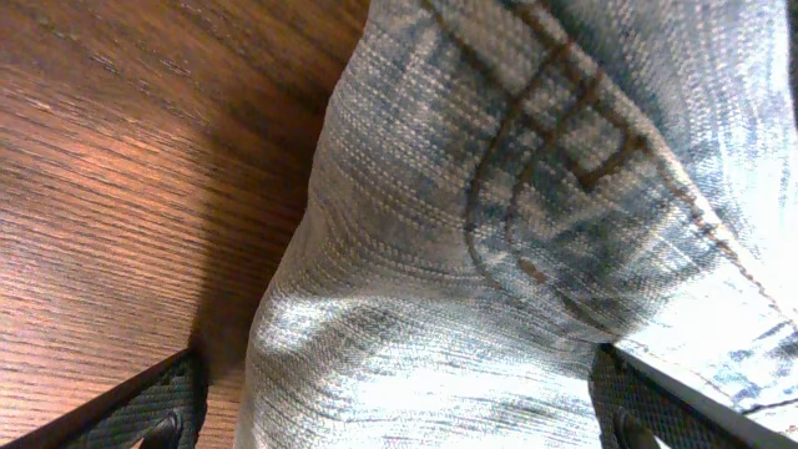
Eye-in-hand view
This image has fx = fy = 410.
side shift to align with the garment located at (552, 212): 0.02 m to the right
